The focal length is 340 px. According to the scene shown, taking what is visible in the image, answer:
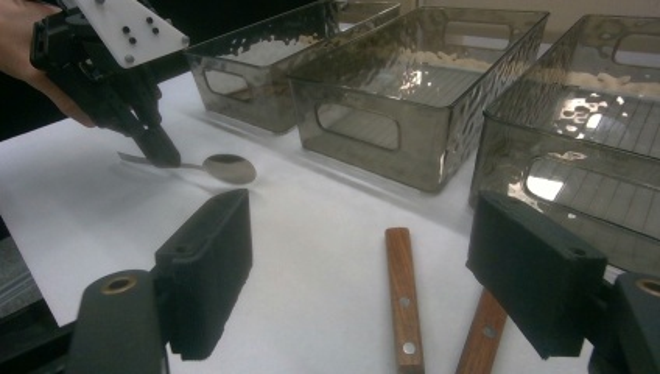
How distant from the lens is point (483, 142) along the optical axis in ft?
0.703

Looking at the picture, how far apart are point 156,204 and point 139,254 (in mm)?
58

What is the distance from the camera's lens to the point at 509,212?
85 millimetres

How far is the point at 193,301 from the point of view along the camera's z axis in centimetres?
6.5

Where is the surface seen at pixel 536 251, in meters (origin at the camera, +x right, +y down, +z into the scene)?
(0.046, 0.014, 0.075)

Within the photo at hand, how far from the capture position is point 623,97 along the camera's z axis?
356 millimetres

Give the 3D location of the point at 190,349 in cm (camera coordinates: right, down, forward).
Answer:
(-2.8, 3.3, 6.8)

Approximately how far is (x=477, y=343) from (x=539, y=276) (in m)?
0.113

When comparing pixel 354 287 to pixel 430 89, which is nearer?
pixel 354 287

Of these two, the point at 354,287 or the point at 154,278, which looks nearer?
the point at 154,278

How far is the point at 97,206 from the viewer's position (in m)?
0.312

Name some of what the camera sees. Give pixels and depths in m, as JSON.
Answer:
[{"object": "bowl", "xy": [229, 169], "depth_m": 0.294}]

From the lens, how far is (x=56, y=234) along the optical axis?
288mm

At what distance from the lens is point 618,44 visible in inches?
13.44

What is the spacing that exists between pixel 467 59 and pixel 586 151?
1.027ft

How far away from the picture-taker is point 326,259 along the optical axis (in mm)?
233

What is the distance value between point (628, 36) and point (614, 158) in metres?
0.263

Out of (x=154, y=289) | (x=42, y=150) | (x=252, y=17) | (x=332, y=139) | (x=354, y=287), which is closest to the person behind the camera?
(x=154, y=289)
